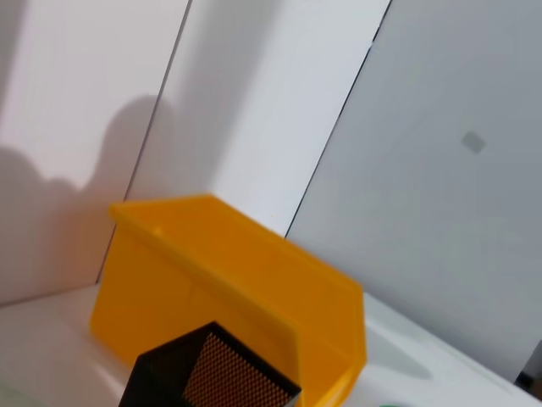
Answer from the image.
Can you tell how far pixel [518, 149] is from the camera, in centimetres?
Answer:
70.8 centimetres
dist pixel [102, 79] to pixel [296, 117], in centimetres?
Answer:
33.6 centimetres
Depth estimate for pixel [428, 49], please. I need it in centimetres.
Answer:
74.0 centimetres
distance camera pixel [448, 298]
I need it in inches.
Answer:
30.4 inches
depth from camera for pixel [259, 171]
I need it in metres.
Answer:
0.690 metres
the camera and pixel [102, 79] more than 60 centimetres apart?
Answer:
no
